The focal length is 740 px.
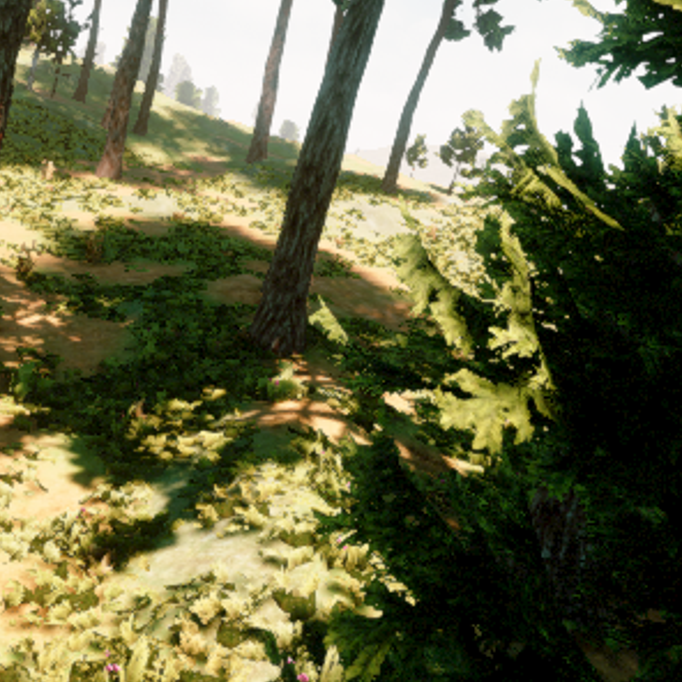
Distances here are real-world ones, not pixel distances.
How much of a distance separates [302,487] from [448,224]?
25570 mm

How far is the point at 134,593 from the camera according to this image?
21.9 ft

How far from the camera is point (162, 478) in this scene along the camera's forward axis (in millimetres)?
9121

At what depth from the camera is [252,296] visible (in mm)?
17411

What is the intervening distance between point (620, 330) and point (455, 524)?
6241 millimetres

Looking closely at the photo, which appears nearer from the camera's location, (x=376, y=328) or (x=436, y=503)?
(x=436, y=503)

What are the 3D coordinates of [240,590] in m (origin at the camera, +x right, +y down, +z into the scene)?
(-0.93, 2.16, 6.78)

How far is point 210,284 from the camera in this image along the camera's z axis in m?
17.7

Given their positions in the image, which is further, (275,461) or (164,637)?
(275,461)

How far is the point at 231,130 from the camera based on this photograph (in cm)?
5595

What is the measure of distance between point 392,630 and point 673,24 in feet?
7.61

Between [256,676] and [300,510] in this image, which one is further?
[300,510]

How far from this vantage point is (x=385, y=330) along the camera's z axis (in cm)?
1884

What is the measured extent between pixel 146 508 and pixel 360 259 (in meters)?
19.1

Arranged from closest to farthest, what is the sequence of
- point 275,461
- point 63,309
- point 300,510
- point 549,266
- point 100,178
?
point 549,266 < point 300,510 < point 275,461 < point 63,309 < point 100,178

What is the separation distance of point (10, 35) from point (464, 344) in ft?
25.8

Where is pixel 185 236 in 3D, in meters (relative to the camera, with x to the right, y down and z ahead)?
(-5.13, -3.48, 23.39)

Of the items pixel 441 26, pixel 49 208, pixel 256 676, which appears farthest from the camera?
pixel 441 26

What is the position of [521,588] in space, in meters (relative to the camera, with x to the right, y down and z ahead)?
(0.64, 0.88, 2.94)

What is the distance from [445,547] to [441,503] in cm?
733

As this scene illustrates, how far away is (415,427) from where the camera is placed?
41.2 feet

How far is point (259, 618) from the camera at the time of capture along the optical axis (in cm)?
633
